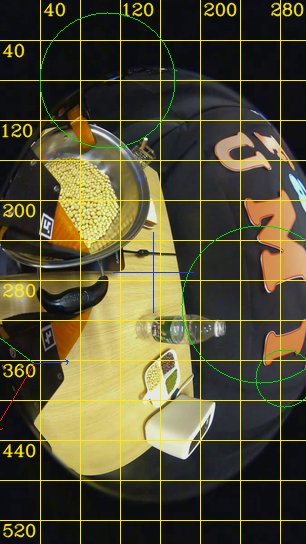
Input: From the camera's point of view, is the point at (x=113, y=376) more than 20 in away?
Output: no
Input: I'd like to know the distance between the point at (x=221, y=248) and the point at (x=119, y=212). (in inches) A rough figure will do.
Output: around 18 in
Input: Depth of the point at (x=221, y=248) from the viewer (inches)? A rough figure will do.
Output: around 20 in
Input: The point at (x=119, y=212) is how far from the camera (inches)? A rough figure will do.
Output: around 9 in
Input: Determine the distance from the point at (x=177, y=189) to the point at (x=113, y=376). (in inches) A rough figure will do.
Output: around 30 in
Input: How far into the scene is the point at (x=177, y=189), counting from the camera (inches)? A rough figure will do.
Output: around 24 in
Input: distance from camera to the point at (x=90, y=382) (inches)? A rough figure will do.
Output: around 8 in
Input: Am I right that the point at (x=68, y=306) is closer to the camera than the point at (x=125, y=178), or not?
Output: yes
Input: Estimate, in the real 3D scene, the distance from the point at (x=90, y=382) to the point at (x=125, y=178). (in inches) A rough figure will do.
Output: around 16 in
